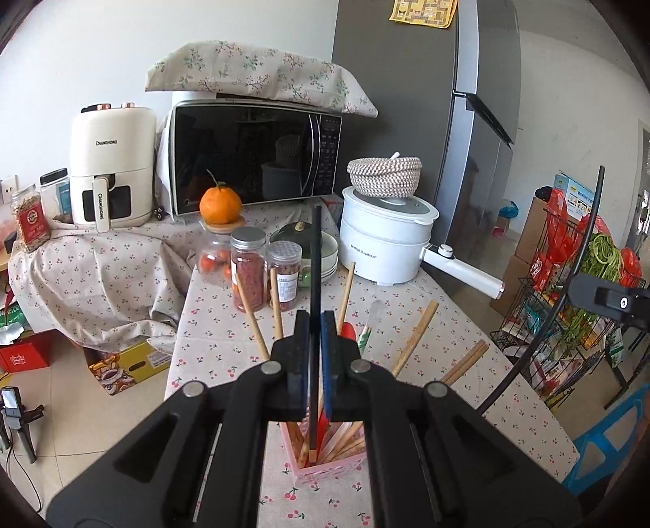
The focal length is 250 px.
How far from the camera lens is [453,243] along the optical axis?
706 millimetres

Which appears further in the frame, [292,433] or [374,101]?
[374,101]

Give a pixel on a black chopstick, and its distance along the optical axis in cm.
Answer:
(316, 260), 14.1 cm

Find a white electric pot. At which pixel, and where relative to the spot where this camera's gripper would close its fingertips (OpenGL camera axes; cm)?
(386, 240), offset (14.9, 6.6, -36.8)

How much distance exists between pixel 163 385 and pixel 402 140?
3.320 feet

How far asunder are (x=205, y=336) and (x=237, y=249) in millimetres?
154

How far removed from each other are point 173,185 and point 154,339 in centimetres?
39.0

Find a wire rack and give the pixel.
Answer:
[569,305]

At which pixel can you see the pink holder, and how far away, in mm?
(325, 465), 146 mm

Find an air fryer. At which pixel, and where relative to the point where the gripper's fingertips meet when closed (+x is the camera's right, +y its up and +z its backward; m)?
(112,167), offset (-0.433, 0.225, -0.251)

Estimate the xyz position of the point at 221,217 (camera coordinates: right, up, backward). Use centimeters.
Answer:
(-17.1, 7.1, -43.8)

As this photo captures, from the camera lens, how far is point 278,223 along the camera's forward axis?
0.707 meters

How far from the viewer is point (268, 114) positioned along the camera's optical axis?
0.505 metres

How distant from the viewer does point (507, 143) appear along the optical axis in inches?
32.25

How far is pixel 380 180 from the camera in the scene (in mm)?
500

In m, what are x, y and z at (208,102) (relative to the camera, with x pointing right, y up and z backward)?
(-0.217, 0.313, -0.410)

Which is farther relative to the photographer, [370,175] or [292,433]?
[370,175]

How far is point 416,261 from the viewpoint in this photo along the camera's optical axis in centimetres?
54.0

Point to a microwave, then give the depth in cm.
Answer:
(252, 156), 53.8 cm

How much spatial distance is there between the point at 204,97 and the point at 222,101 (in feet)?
0.132

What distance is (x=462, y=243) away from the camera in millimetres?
787

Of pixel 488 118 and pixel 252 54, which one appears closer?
pixel 252 54

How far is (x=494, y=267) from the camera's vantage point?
4.610 feet
